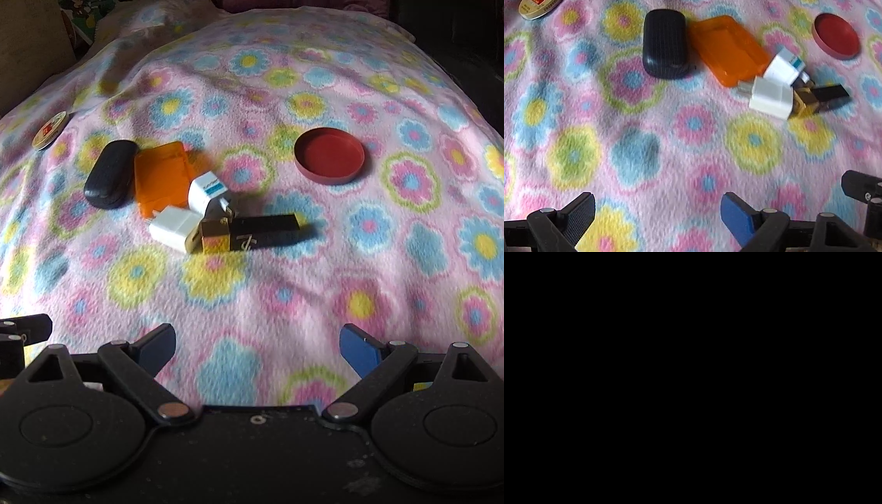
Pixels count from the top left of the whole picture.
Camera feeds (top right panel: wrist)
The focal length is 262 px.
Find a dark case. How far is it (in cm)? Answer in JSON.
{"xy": [665, 43], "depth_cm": 24.9}
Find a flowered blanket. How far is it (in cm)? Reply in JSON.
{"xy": [593, 132], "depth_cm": 22.5}
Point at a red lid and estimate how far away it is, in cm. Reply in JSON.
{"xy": [836, 35], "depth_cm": 28.1}
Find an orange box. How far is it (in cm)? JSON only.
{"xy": [728, 49], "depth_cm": 25.0}
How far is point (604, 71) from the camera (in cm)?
25.6
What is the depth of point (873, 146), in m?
0.202
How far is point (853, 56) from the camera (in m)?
0.270
